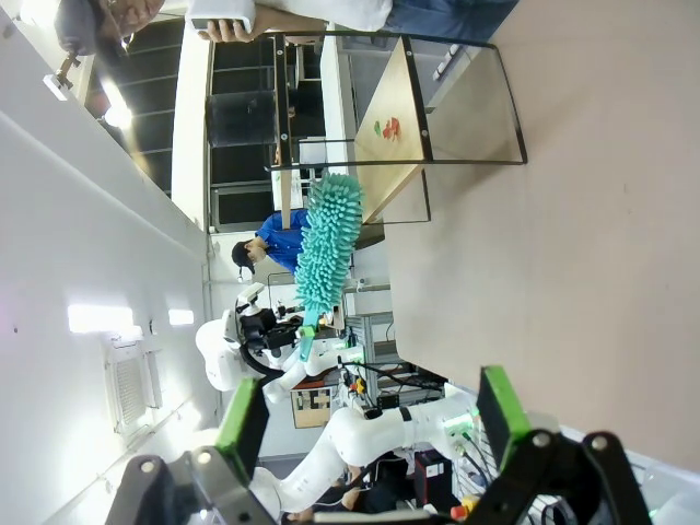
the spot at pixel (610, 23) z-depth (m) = 0.289
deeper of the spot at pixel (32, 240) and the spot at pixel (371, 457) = spot at pixel (32, 240)
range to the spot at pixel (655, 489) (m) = 0.378
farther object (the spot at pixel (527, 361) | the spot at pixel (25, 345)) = spot at pixel (25, 345)
